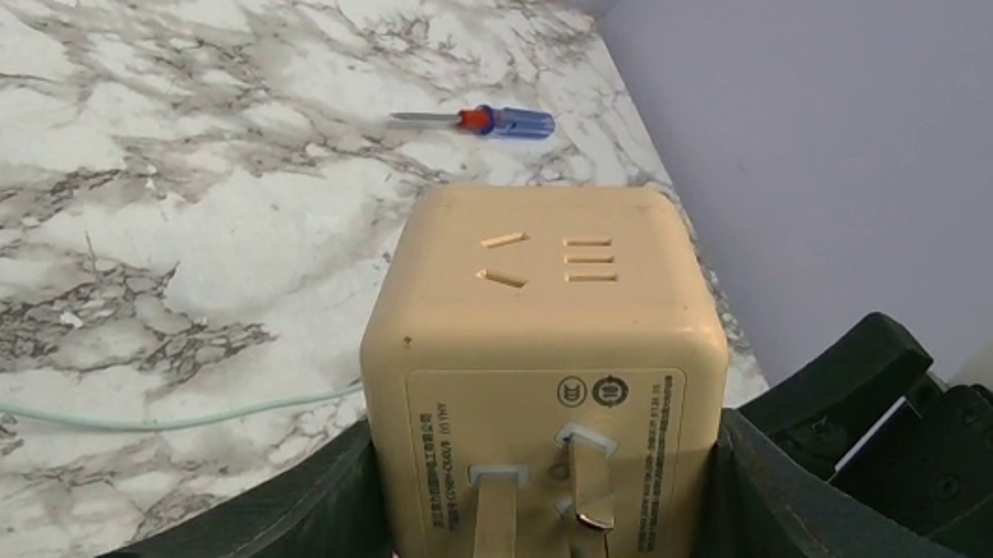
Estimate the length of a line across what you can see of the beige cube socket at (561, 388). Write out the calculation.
True span ≈ 5.4 cm
Edges: (364, 386), (721, 391)
Span in pixels = sqrt((721 - 364)^2 + (391 - 386)^2) = 357 px
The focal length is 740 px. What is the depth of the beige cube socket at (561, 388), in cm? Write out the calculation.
Distance from the camera = focal length * true span / span in pixels = 740 * 5.4 / 357 = 11.2 cm
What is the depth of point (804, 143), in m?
0.79
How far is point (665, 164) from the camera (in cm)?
88.3
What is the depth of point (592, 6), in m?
0.87
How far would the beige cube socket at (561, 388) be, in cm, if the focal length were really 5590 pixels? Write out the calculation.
Distance from the camera = focal length * true span / span in pixels = 5590 * 5.4 / 357 = 84.6 cm
